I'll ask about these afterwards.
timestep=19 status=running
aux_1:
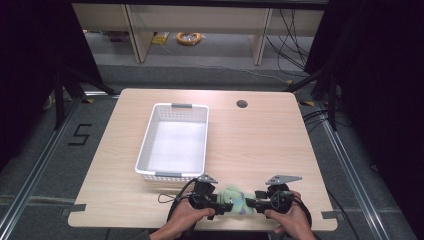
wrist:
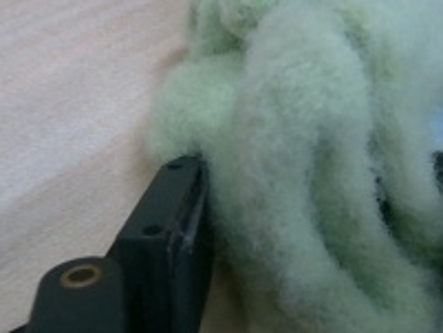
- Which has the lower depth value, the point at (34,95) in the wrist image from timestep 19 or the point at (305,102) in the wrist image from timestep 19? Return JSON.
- {"result": "point at (305,102) in the wrist image from timestep 19"}
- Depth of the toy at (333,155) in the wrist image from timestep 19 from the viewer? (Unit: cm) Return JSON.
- {"result_cm": 7.0}
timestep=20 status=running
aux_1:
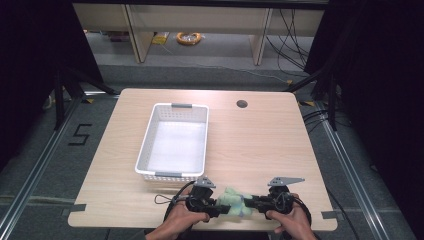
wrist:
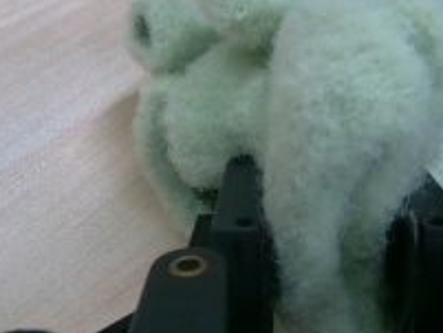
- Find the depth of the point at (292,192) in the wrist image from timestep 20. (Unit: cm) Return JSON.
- {"result_cm": 6.9}
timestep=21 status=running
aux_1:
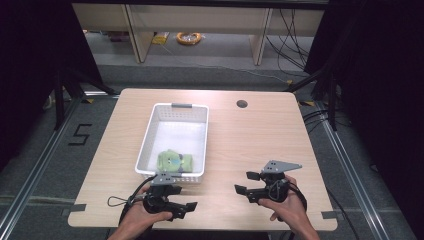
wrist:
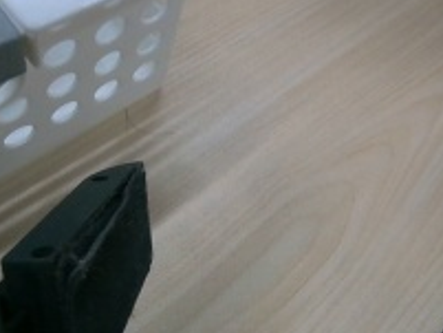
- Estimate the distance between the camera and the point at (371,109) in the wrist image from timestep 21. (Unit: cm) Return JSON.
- {"result_cm": 20.9}
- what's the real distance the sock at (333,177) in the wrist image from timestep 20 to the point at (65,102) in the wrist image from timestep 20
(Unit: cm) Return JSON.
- {"result_cm": 8.2}
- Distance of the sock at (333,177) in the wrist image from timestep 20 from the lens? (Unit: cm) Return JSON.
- {"result_cm": 6.6}
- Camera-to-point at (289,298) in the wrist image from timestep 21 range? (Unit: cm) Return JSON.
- {"result_cm": 16.3}
